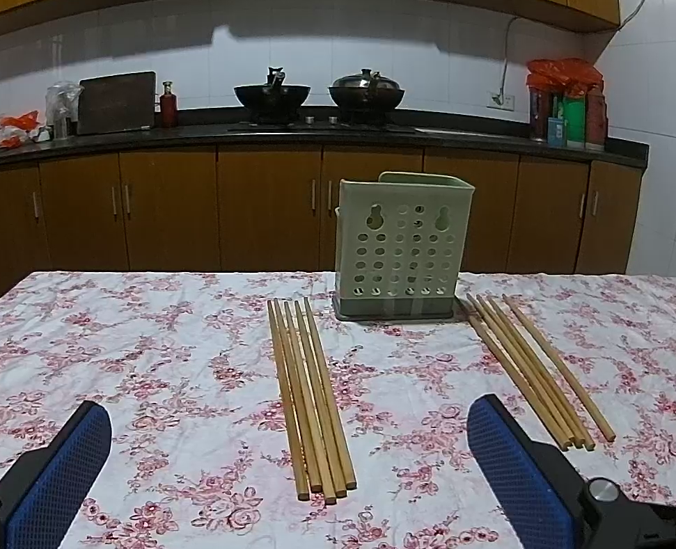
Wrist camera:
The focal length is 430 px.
how far away is the spot at (418, 138) from the camera in this shot
Reply in plain English. The distance from the camera to the spot at (418, 138) is 153.0 centimetres.
Checking: how far is the spot at (332, 522) from my camera right now? Reply in plain English. The picture puts the spot at (332, 522) at a depth of 21.3 centimetres.
Checking: how far is the spot at (50, 368) from my camera right now? Reply in plain English. The spot at (50, 368) lies at roughly 31.4 centimetres from the camera.
Estimate how far from the lens the spot at (519, 182) is. Reply in plain English. The spot at (519, 182) lies at roughly 164.2 centimetres from the camera.
how much deeper in the frame is the spot at (447, 309) than the spot at (204, 448)
Reply in plain English. The camera's distance to the spot at (447, 309) is greater than its distance to the spot at (204, 448) by 20.8 centimetres.
What's the z-distance of the spot at (136, 19) from the camera? Reply in plain English. The spot at (136, 19) is at a depth of 172.3 centimetres.
